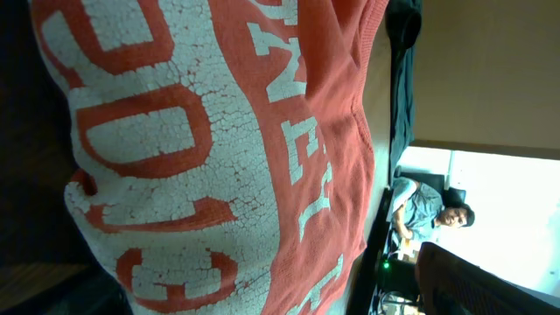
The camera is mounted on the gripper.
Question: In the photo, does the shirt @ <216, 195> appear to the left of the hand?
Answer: yes

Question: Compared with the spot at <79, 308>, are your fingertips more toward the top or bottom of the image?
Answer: top

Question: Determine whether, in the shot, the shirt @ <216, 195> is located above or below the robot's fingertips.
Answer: above

